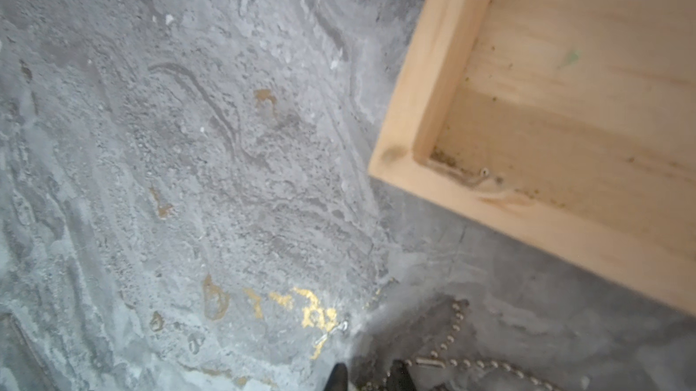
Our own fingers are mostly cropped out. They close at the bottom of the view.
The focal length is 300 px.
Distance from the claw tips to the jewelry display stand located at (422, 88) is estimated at 83 mm.
